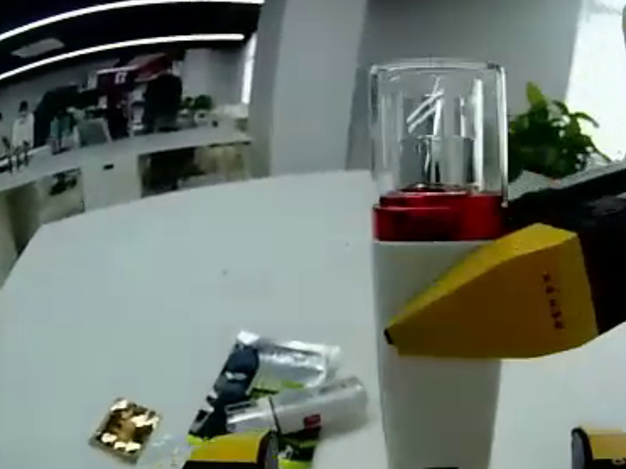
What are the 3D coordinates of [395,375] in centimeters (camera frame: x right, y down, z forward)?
(2.1, 3.7, 8.8)

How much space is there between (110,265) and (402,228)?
64.6cm

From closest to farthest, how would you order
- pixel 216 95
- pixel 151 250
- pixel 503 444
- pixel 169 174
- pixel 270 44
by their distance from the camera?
pixel 503 444
pixel 151 250
pixel 270 44
pixel 169 174
pixel 216 95

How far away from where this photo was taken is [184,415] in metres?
0.294

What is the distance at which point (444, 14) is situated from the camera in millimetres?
2477

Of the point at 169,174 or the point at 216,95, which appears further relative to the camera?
the point at 216,95

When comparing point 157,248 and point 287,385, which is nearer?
point 287,385

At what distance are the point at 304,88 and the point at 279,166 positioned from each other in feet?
2.096

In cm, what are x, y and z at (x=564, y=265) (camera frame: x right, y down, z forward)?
(5.0, 0.5, 5.8)

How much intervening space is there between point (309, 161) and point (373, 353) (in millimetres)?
2687

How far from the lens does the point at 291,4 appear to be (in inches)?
89.64

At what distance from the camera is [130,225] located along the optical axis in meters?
0.781

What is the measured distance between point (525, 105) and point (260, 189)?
6.622 ft

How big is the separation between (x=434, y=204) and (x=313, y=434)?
25.9 centimetres

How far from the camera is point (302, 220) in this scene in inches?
30.50

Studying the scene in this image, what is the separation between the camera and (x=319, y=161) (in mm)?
2996

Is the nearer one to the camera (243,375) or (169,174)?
(243,375)

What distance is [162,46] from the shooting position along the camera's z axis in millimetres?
4760

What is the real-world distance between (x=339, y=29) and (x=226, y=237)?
246.7 centimetres

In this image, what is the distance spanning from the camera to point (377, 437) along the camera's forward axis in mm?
267

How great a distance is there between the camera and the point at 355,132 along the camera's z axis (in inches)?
137.62

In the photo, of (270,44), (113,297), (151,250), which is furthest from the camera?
(270,44)

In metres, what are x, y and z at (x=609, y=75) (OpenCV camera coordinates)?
(1.681, -1.082, 1.462)
